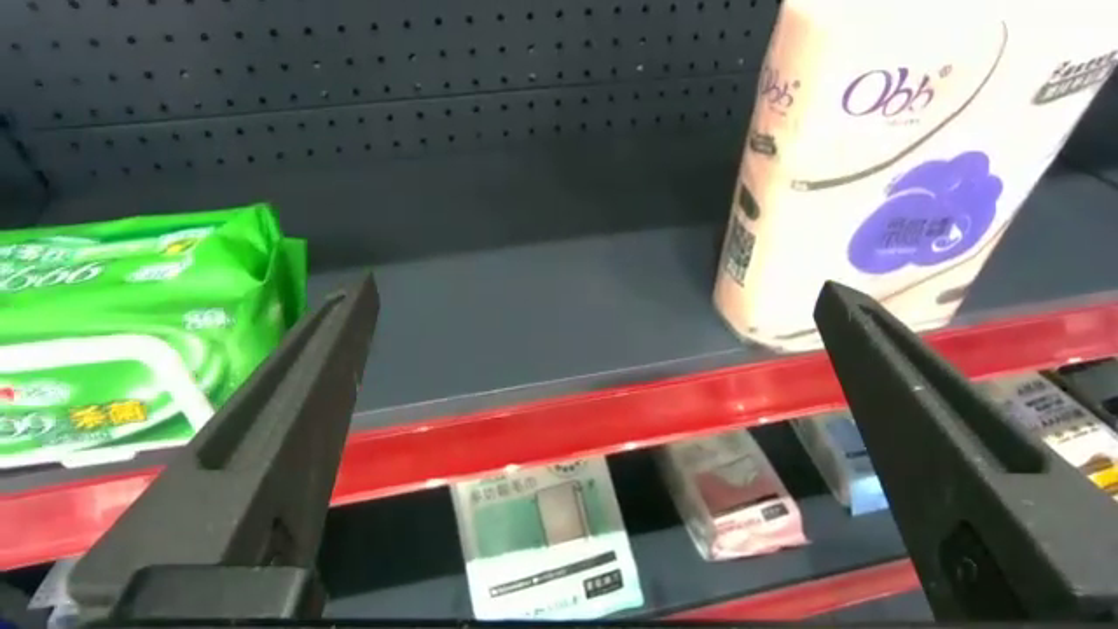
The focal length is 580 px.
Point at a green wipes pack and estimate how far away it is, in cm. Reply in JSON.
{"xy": [121, 350], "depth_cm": 23.2}
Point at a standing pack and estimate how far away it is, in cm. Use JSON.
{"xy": [883, 158], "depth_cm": 25.9}
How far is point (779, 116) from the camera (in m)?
0.27
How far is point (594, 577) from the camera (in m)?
0.59
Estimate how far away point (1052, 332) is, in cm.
37.1
